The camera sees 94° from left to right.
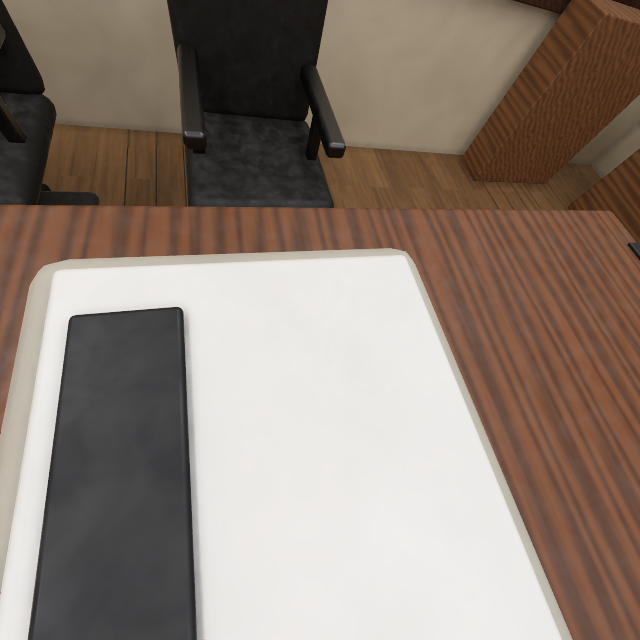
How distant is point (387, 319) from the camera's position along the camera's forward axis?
0.30 metres

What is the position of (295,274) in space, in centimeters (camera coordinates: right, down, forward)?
(-2.4, -4.5, 29.5)

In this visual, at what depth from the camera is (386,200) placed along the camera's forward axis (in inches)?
75.40

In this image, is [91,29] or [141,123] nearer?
[91,29]

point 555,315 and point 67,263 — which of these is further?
point 555,315

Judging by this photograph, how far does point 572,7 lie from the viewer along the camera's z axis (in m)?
1.54

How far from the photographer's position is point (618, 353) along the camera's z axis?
0.70m

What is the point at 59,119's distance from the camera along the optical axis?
1.57 m

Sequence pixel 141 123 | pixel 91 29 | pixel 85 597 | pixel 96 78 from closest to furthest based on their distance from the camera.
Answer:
pixel 85 597
pixel 91 29
pixel 96 78
pixel 141 123

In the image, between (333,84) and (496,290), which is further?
(333,84)

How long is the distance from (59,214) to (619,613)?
1121 millimetres

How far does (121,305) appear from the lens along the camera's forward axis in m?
0.24

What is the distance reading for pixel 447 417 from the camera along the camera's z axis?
0.26 m

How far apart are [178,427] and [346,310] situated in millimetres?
172

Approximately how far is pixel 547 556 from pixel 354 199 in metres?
1.79

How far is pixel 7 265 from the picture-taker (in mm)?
473

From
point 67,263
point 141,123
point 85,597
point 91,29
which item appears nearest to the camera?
point 85,597

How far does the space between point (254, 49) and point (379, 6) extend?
93.5 cm

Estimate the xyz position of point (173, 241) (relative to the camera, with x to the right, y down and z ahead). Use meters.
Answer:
(-0.277, -0.148, 0.560)

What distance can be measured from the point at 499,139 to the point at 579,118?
0.49 metres

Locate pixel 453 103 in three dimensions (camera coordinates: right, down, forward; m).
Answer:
(0.886, -1.437, 1.968)

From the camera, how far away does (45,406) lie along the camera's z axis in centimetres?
20.2

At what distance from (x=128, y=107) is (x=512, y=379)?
213.5 centimetres
